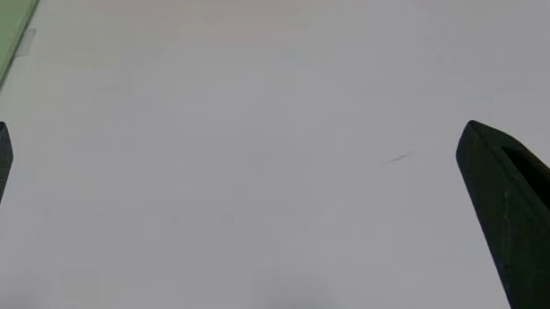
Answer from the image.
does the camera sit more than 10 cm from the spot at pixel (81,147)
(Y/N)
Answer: Y
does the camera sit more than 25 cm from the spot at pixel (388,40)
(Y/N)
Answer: Y
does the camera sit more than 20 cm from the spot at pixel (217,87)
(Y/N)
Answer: Y
